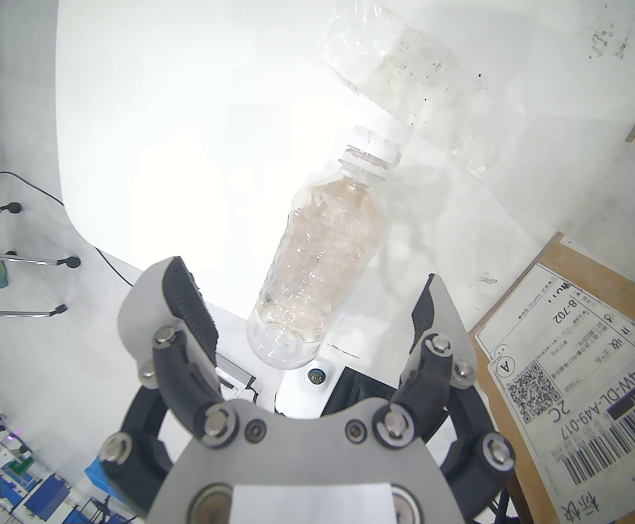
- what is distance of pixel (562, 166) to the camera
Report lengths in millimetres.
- It's 143 mm away.
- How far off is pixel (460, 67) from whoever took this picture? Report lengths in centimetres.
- Its depth is about 13.6 cm.
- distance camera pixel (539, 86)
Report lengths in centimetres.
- The depth is 12.9 cm.
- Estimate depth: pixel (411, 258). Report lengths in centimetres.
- Somewhere near 19.3 cm.
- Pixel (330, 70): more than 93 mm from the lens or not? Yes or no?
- yes
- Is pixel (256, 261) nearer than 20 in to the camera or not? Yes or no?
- yes
